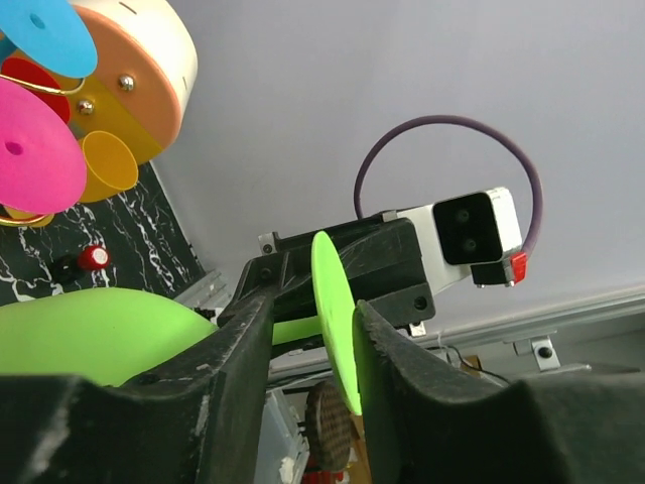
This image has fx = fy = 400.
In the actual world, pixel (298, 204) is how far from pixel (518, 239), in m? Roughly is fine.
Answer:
about 0.63 meters
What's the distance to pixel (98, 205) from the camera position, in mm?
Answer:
about 674 millimeters
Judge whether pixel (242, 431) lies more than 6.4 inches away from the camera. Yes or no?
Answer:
no
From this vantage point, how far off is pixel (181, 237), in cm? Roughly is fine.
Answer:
about 86 centimeters
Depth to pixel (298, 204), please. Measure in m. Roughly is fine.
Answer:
about 0.84 meters
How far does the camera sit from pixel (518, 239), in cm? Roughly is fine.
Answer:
about 23 centimeters
